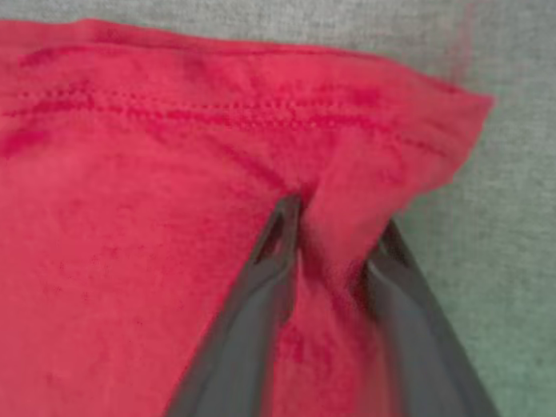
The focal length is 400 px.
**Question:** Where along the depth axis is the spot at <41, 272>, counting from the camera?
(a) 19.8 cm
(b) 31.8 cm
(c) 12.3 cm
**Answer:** (c) 12.3 cm

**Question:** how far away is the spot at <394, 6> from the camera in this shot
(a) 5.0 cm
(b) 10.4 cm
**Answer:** (b) 10.4 cm

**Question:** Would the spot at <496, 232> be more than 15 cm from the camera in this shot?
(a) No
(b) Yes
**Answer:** (a) No

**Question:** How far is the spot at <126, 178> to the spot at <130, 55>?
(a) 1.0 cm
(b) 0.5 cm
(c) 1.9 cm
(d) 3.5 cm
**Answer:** (d) 3.5 cm

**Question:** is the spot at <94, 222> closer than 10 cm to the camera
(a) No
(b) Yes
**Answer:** (a) No

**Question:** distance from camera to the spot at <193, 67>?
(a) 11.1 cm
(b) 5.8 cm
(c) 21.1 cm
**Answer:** (a) 11.1 cm

